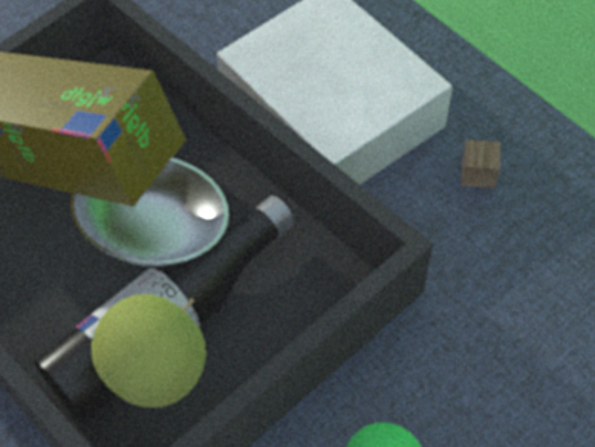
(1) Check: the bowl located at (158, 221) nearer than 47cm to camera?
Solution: no
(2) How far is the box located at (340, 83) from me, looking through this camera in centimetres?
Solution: 90.5cm
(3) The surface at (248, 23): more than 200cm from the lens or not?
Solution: no
